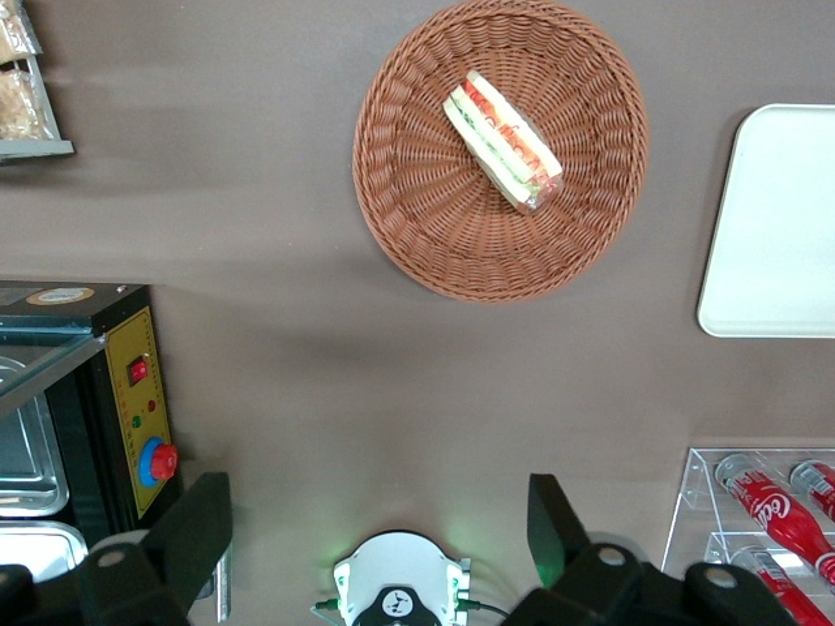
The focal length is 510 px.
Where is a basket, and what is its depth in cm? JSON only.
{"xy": [433, 209], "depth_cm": 56.2}
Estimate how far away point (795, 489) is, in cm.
70.3
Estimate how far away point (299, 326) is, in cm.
62.2
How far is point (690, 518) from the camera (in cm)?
73.0
